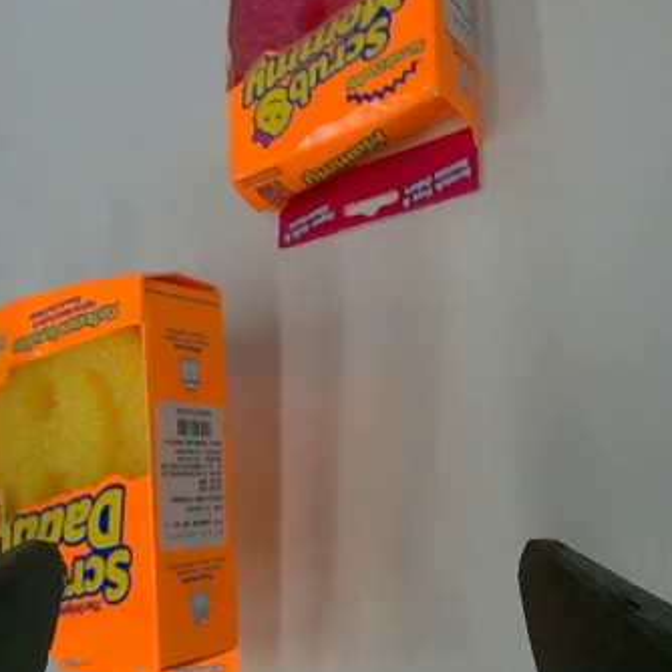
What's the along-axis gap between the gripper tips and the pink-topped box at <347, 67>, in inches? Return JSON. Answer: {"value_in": 9.1}
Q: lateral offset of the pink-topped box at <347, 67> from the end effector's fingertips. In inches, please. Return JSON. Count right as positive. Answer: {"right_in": 0.8}
